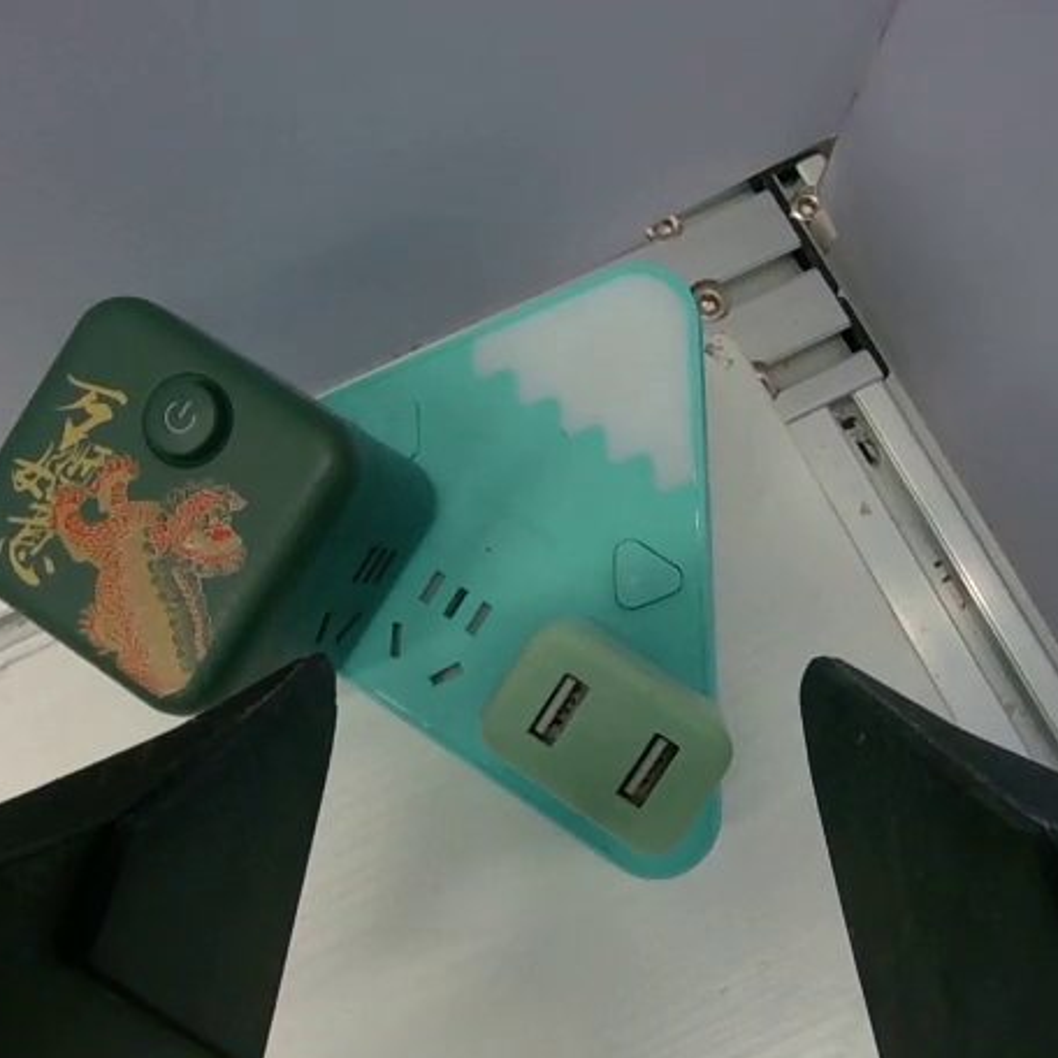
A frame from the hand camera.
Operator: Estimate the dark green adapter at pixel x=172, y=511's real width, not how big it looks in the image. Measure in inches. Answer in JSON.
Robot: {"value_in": 3.2}
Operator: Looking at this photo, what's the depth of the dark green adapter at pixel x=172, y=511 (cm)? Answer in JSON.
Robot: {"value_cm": 16.1}
